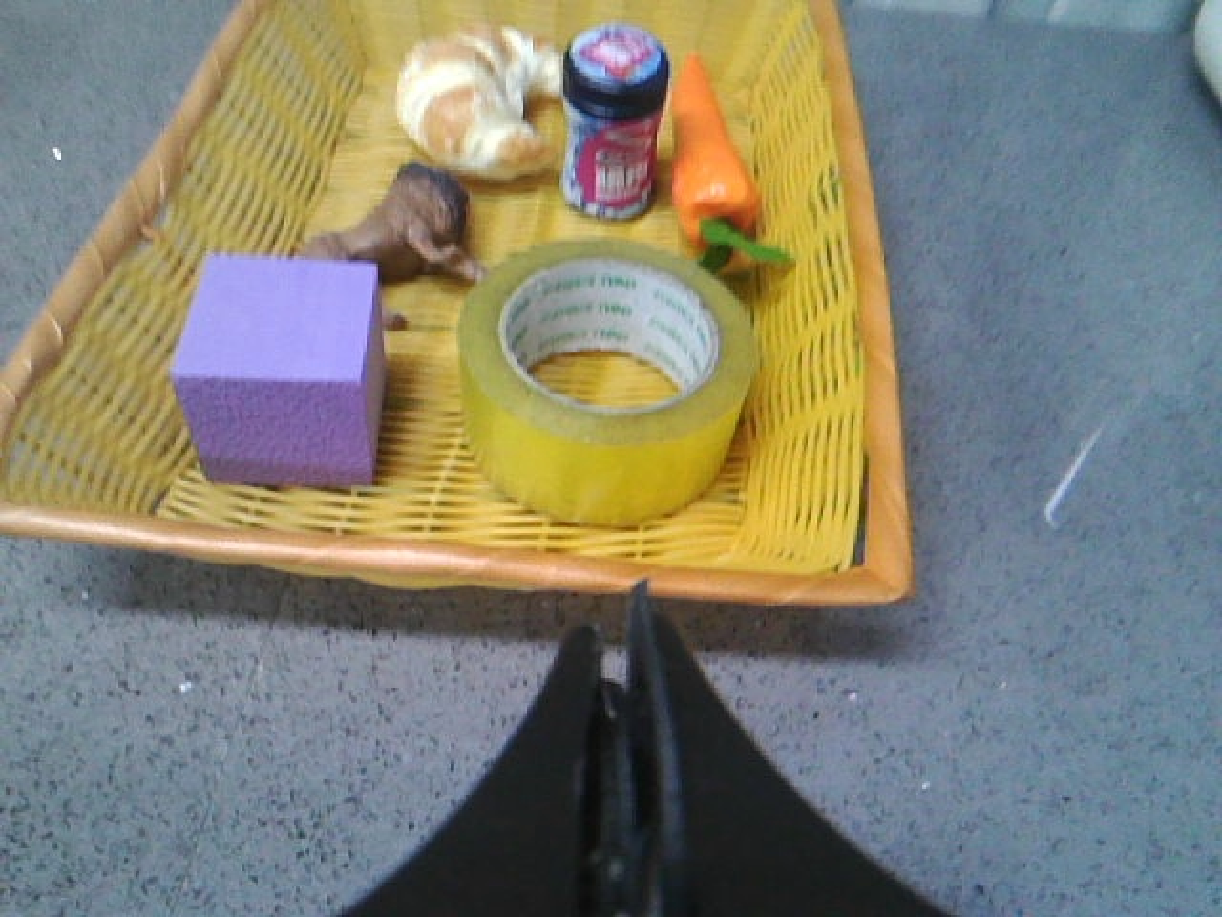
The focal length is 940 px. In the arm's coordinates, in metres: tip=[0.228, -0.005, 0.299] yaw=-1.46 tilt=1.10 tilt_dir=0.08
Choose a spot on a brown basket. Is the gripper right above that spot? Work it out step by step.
Brown basket: pixel (281, 144)
Spot straight below the gripper: below the picture
Offset right in the picture ≈ -0.152 m
Offset up in the picture ≈ 0.354 m
Picture right, in the arm's axes = (cos(yaw), sin(yaw)) = (cos(-1.46), sin(-1.46)) = (0.111, -0.994)
Picture up, in the arm's axes = (-sin(yaw), cos(yaw)) = (0.994, 0.111)
Move = offset right * picture right + offset up * picture up = -0.152 * (0.111, -0.994) + 0.354 * (0.994, 0.111) = (0.335, 0.190) m
Target = tip + move = (0.228, -0.005) + (0.335, 0.190) = (0.563, 0.185) m
Length of the move = sqrt(0.335^2 + 0.190^2) = 0.385 m
Lined up (within 0.02 m)? 0.385 >= 0.02, so no
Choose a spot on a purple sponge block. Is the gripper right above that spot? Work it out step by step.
Purple sponge block: pixel (277, 373)
Spot straight below the gripper: below the picture
Offset right in the picture ≈ -0.106 m
Offset up in the picture ≈ 0.168 m
Picture right, in the arm's axes = (cos(yaw), sin(yaw)) = (cos(-1.46), sin(-1.46)) = (0.111, -0.994)
Picture up, in the arm's axes = (-sin(yaw), cos(yaw)) = (0.994, 0.111)
Move = offset right * picture right + offset up * picture up = -0.106 * (0.111, -0.994) + 0.168 * (0.994, 0.111) = (0.155, 0.124) m
Target = tip + move = (0.228, -0.005) + (0.155, 0.124) = (0.383, 0.119) m
Length of the move = sqrt(0.155^2 + 0.124^2) = 0.198 m
Lined up (within 0.02 m)? 0.198 >= 0.02, so no
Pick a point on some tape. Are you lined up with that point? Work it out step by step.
Tape: pixel (575, 459)
Spot straight below the gripper: below the picture
Offset right in the picture ≈ -0.009 m
Offset up in the picture ≈ 0.155 m
Picture right, in the arm's axes = (cos(yaw), sin(yaw)) = (cos(-1.46), sin(-1.46)) = (0.111, -0.994)
Picture up, in the arm's axes = (-sin(yaw), cos(yaw)) = (0.994, 0.111)
Move = offset right * picture right + offset up * picture up = -0.009 * (0.111, -0.994) + 0.155 * (0.994, 0.111) = (0.153, 0.026) m
Target = tip + move = (0.228, -0.005) + (0.153, 0.026) = (0.381, 0.021) m
Length of the move = sqrt(0.153^2 + 0.026^2) = 0.155 m
Lined up (within 0.02 m)? 0.155 >= 0.02, so no
